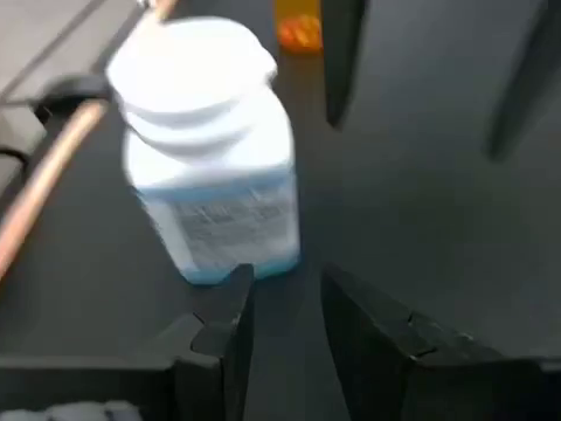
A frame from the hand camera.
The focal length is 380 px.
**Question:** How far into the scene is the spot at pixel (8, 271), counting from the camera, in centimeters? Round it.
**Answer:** approximately 16 centimeters

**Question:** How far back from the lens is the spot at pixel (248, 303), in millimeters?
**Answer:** approximately 80 millimeters

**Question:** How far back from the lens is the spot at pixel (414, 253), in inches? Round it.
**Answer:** approximately 6 inches

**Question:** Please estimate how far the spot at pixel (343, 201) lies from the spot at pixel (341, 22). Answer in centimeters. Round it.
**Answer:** approximately 8 centimeters

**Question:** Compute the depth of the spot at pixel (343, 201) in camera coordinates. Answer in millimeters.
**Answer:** approximately 172 millimeters

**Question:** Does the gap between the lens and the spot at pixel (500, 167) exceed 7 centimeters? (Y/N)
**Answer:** Y

